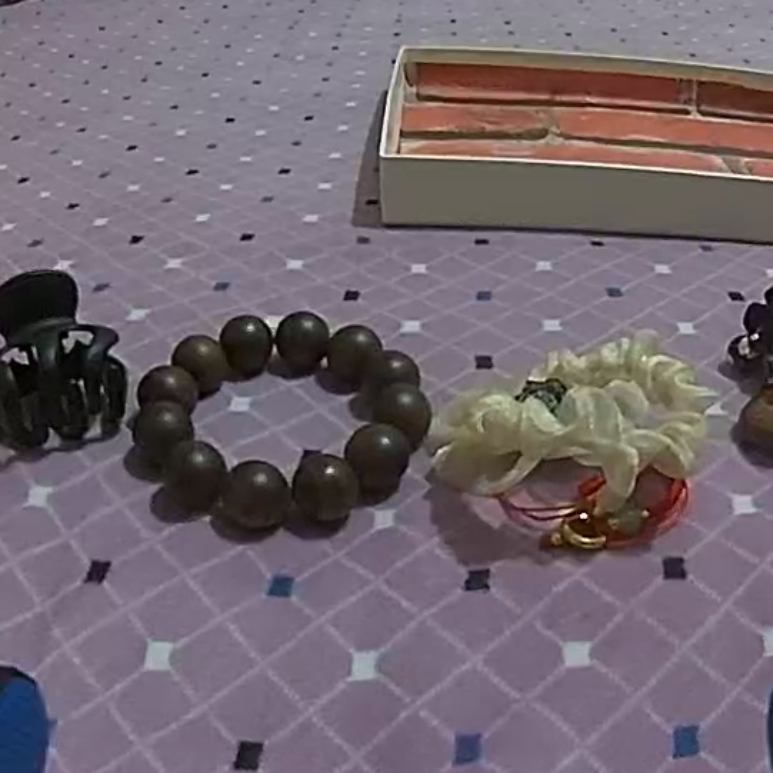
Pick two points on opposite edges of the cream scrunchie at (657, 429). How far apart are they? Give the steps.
True span ≈ 8.4 cm
Opposite edges: (434, 458), (714, 398)
Span in the image = √((714 − 434)² + (458 − 398)²) = 286 px
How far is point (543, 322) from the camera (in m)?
0.334
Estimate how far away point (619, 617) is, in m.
0.217
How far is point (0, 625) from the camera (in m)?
0.217
